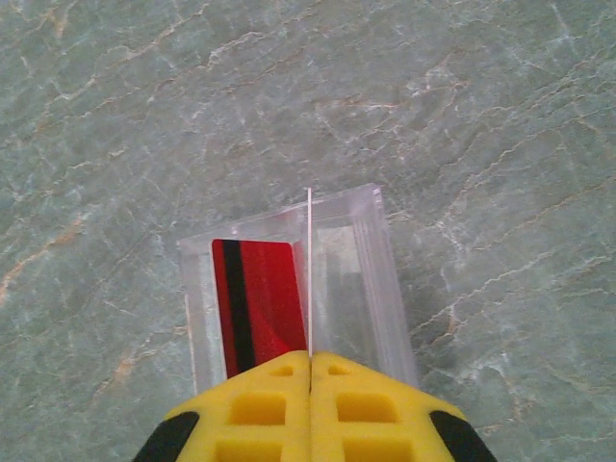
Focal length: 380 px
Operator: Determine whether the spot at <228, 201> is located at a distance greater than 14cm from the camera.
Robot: yep
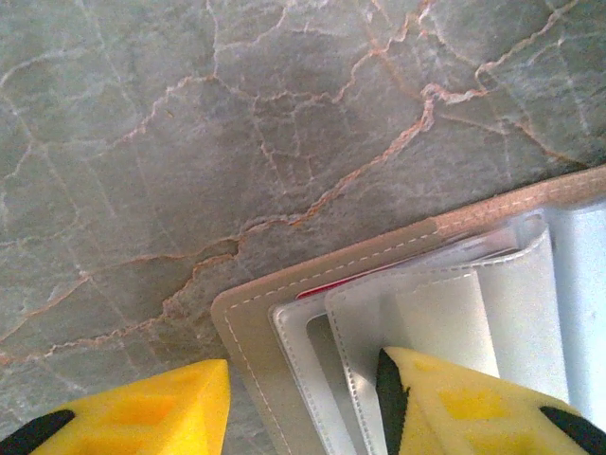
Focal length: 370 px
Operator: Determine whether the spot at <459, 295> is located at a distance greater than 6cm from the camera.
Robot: yep
